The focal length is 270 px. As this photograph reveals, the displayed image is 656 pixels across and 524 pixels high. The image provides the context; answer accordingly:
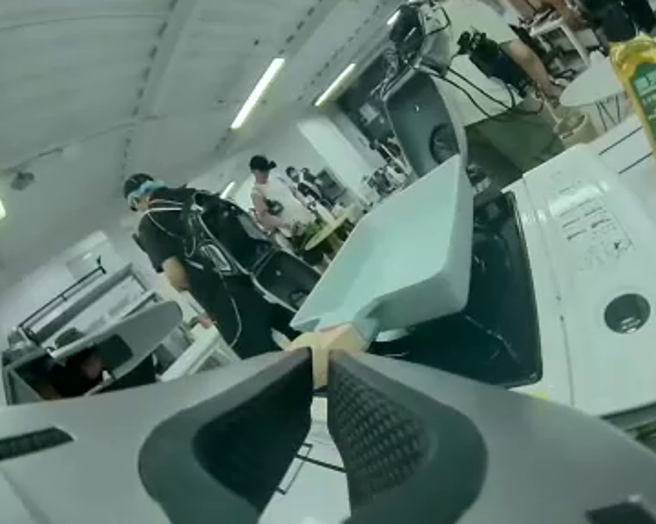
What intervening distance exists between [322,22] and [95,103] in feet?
10.07

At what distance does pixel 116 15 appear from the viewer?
1208mm

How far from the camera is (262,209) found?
2677 mm

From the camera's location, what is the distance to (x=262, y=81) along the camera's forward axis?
9.711 feet

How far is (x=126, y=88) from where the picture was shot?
196.0cm

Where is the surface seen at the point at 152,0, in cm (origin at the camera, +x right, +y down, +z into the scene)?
(-137.4, -195.7, 131.4)

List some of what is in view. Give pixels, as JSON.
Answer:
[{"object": "pan", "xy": [408, 245]}]

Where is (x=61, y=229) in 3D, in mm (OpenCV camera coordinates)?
(-3633, -293, 2860)

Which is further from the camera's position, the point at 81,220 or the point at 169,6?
the point at 81,220

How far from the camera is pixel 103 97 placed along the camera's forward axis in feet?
5.96

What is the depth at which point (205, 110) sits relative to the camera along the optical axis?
11.133ft

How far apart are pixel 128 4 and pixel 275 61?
1.86 metres

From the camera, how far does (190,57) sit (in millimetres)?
2250

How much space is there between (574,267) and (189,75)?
3.60 meters

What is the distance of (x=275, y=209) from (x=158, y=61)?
1.85 m

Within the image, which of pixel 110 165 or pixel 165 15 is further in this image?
pixel 110 165

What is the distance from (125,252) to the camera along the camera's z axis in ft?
10.84
